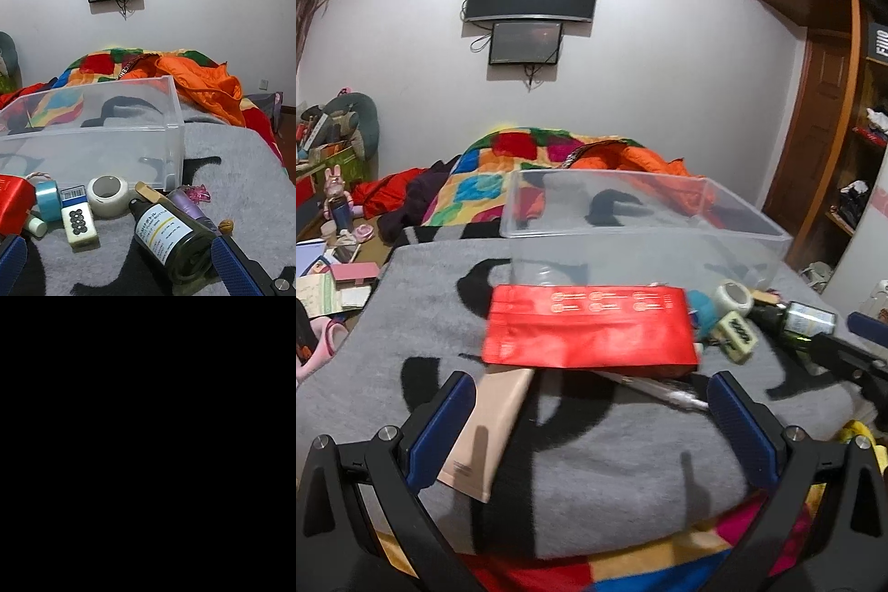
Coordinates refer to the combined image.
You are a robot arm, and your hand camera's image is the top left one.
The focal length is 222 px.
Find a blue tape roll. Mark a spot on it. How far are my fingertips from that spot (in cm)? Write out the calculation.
Where the fingertips would meet: pixel (118, 236), depth ≈ 12.9 cm
Blue tape roll: pixel (48, 200), depth ≈ 19.0 cm
Ahead = object depth - fingertip depth = 19.0 - 12.9 = 6.1 cm
Right of the fingertips ≈ -6.2 cm
Down from the fingertips ≈ -1.4 cm
Total distance = sqrt(ahead^2 + right^2 + down^2) = sqrt(6.1^2 + (-6.2)^2 + (-1.4)^2) = 8.8 cm
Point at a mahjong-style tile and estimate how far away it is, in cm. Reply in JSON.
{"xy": [81, 228], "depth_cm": 17.7}
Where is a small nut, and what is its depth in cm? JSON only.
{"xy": [225, 226], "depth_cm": 17.0}
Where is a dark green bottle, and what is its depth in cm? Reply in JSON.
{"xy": [172, 238], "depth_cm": 12.6}
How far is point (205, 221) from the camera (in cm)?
16.3
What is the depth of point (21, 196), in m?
0.184
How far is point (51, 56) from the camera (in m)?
1.679
